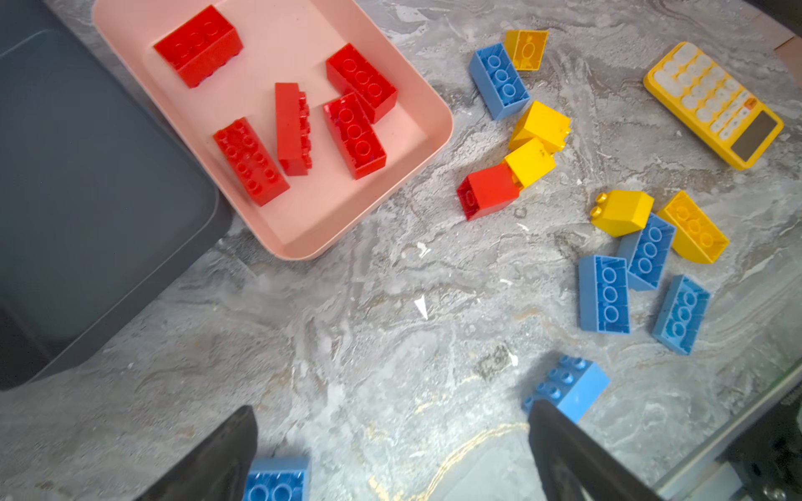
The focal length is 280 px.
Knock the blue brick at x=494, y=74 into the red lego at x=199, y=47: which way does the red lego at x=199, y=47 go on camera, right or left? left
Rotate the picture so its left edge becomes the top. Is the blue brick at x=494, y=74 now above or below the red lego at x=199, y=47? below
